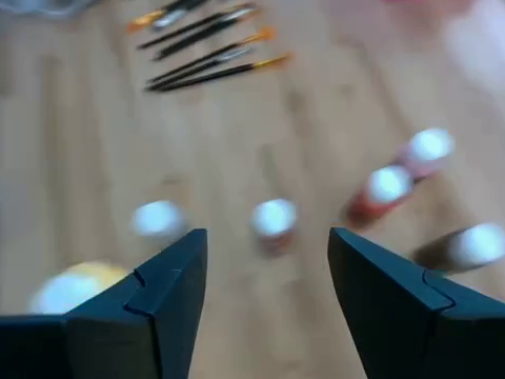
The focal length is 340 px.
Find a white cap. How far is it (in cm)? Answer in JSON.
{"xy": [274, 215], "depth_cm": 26.8}
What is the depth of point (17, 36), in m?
0.485
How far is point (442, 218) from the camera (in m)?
0.357
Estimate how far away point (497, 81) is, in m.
0.410
